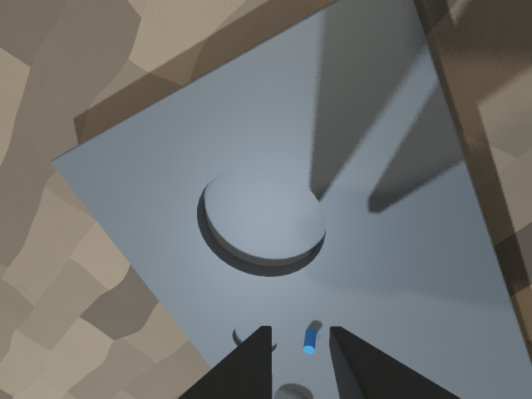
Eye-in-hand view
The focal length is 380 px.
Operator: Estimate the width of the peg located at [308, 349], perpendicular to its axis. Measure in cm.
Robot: 0.5 centimeters
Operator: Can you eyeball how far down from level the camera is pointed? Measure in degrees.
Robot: 59 degrees
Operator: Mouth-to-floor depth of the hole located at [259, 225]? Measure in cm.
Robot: 0.7 centimeters
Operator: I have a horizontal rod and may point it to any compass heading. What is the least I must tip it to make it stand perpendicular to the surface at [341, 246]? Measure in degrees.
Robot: 90 degrees
